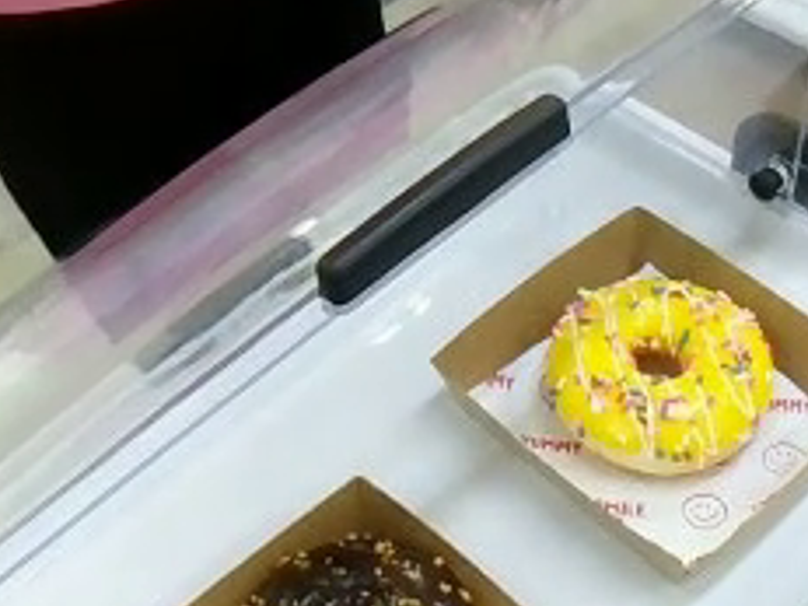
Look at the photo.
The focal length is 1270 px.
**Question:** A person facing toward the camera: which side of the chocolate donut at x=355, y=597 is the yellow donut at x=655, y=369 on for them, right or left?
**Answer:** left

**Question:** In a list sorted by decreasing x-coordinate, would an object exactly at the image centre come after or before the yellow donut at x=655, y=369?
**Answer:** after

